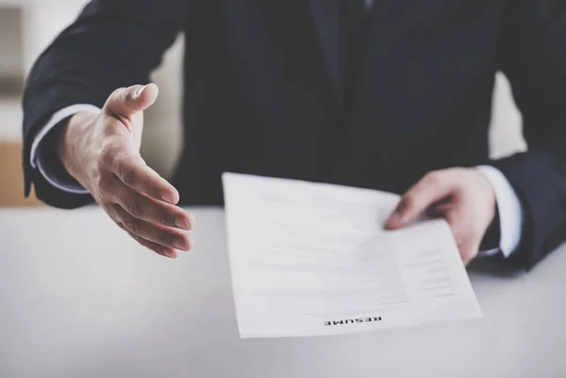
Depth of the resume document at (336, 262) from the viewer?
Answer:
83.3 cm
